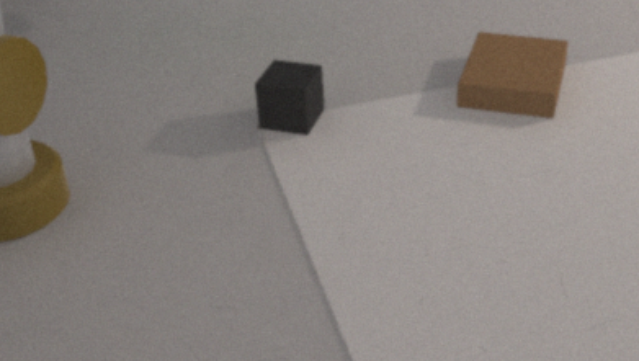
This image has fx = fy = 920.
Please report the distance between the lens and the spot at (38, 219). I need it in mm.

About 631 mm

Is the spot at (523, 222) nearer the camera than the spot at (412, 79) is? Answer yes or no.

Yes

Not the pixel distance, the real one: how far is the box at (513, 74) from the spot at (412, 79) (mm)?

About 93 mm

I'm wondering how far the block at (290, 97) is from the spot at (53, 188). I need it in mm.

About 185 mm

Report the depth value at the block at (290, 97). I need it in mm.

About 700 mm

